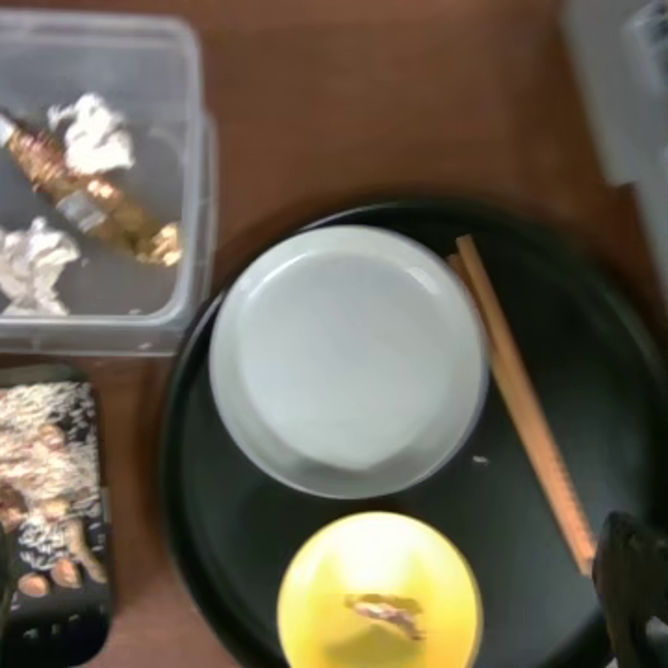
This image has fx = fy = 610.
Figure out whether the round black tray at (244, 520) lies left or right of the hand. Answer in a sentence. The side of the gripper that the round black tray at (244, 520) is on is the left.
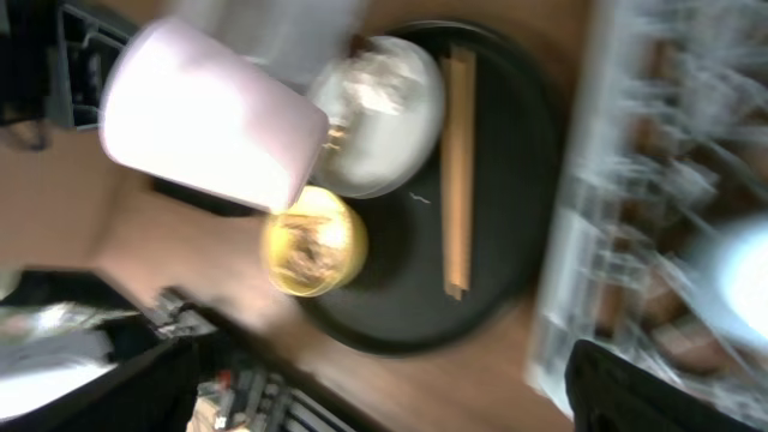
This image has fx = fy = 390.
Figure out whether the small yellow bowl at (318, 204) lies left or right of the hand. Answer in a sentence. The side of the gripper that the small yellow bowl at (318, 204) is on is the left.
